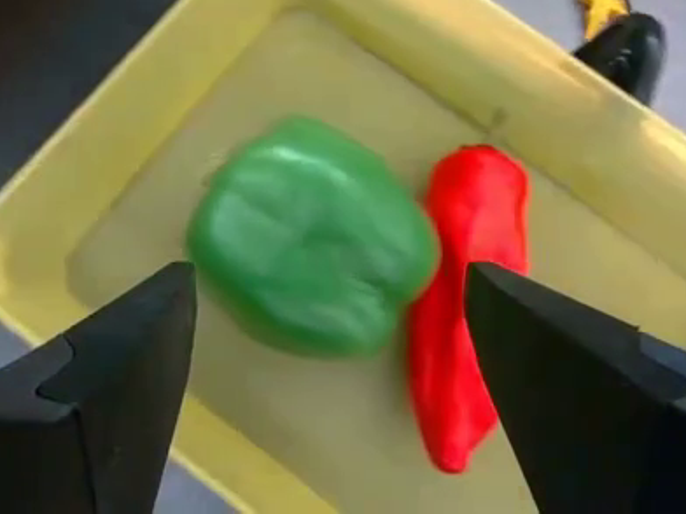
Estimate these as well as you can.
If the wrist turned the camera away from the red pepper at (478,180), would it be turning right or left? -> left
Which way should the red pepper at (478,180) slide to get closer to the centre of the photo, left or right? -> left
